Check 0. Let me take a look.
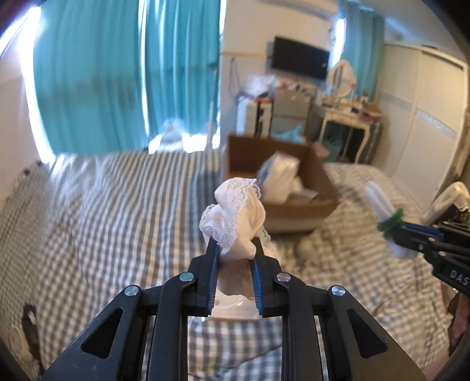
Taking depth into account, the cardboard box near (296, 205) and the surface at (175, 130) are 1.439 m apart.
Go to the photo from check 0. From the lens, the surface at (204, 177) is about 0.425 m away.
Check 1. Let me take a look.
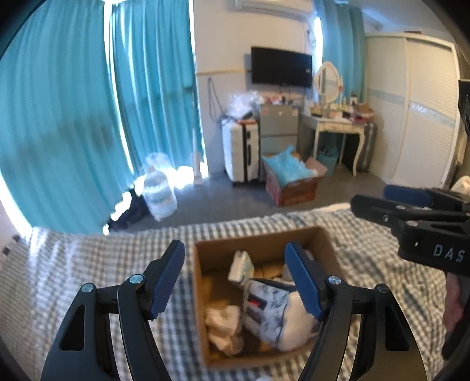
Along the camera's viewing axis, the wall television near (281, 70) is 1.482 m out.
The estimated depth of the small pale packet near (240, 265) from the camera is 0.264 m.
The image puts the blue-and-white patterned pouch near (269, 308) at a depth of 0.196 m.
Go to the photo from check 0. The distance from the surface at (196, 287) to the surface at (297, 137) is 1.624 m.
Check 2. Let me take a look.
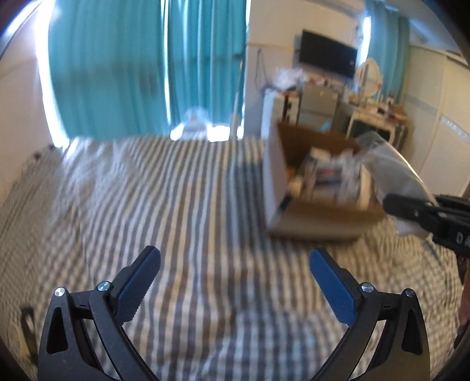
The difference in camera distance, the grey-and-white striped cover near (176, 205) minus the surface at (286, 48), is -1.042 m.
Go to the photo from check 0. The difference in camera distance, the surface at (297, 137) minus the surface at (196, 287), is 1.401 m.
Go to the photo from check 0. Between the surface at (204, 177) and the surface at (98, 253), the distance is 0.292 m.
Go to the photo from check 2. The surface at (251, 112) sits 1.890 m from the camera.
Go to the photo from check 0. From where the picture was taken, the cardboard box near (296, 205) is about 0.276 m away.
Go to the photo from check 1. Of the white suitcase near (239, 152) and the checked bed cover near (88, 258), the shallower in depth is the checked bed cover.
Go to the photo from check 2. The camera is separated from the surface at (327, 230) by 0.249 m.
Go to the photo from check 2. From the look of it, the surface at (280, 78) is 1.427 m from the camera.
